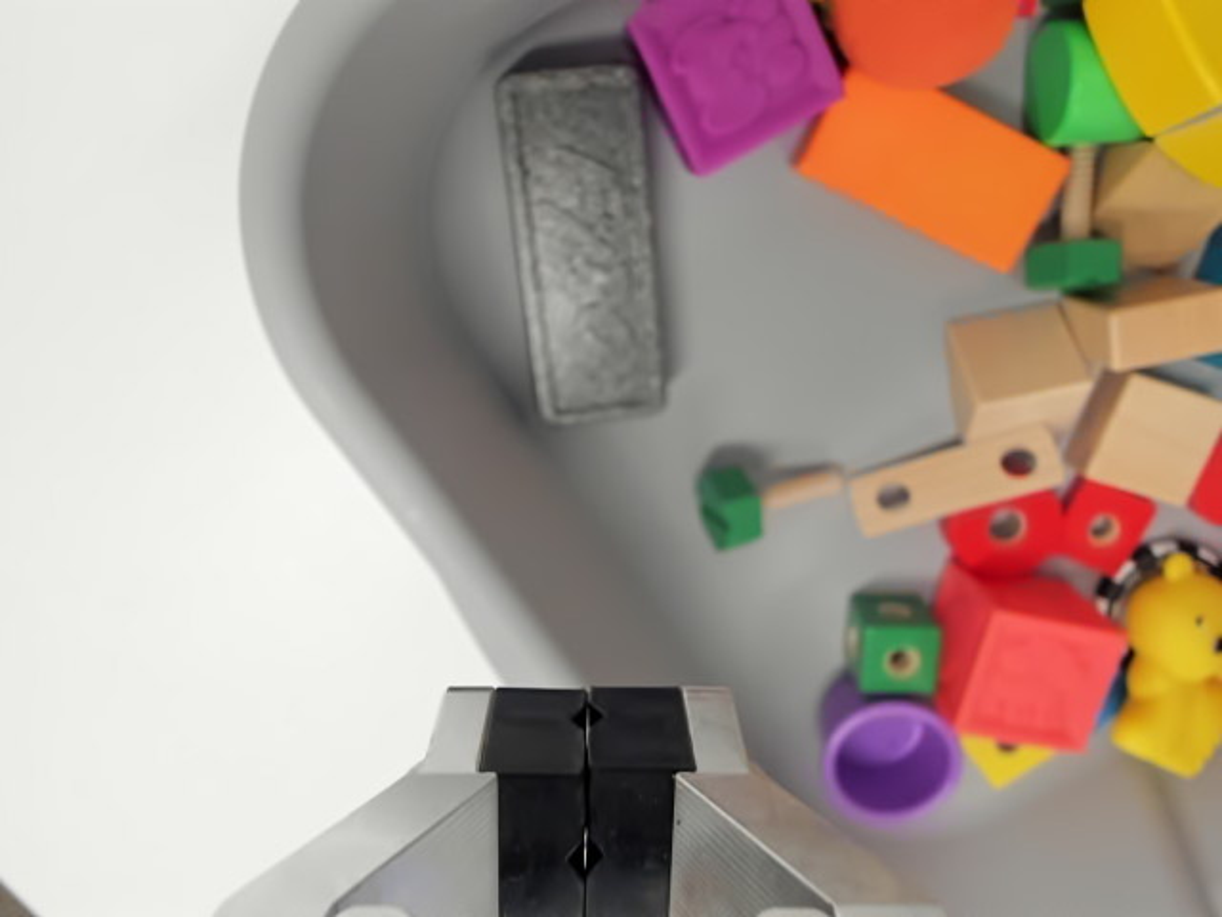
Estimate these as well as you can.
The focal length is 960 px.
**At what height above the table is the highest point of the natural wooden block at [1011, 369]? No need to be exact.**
25 millimetres

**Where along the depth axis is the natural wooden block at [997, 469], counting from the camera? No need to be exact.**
394 millimetres

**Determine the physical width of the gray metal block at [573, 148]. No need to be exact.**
49 millimetres

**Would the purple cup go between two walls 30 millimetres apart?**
no

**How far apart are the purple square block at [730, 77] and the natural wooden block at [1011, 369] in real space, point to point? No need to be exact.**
161 millimetres

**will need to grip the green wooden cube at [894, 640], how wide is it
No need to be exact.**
39 millimetres

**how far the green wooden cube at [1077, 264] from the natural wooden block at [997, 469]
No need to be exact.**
85 millimetres

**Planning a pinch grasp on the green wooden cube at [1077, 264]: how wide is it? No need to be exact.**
19 millimetres

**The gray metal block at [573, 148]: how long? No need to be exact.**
124 millimetres

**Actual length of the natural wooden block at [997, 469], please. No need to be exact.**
83 millimetres

